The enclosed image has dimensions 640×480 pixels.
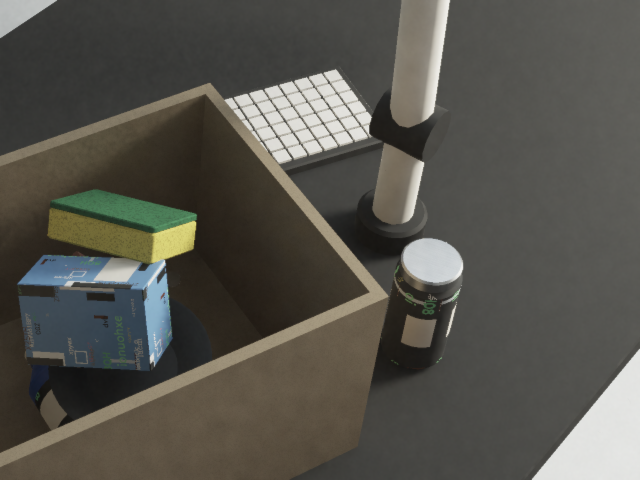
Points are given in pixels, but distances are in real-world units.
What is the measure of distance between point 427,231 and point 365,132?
0.484 feet

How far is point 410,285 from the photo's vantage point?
1546 millimetres

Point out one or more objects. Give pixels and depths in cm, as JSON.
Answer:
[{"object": "jar", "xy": [422, 303], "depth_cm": 155.1}, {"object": "sponge", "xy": [122, 226], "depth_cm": 142.2}]

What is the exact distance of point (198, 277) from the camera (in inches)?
66.09

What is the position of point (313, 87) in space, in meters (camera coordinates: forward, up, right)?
(1.875, 0.174, -0.007)

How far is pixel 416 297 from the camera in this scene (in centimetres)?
154.8

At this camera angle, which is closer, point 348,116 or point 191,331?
point 191,331

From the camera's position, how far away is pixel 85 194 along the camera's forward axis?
148.9 cm

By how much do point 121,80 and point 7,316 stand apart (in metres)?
0.375

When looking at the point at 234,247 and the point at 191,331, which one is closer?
the point at 191,331

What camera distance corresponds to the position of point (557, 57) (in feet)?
6.486

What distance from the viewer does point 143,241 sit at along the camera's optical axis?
1413 millimetres

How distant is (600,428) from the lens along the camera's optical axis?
2769 mm

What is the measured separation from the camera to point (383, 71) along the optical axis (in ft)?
6.322

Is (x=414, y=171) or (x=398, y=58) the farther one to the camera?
(x=414, y=171)

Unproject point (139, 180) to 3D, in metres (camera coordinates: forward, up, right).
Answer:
(1.578, 0.057, -0.173)

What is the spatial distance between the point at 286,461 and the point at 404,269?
211 millimetres

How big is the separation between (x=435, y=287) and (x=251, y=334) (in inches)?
8.18
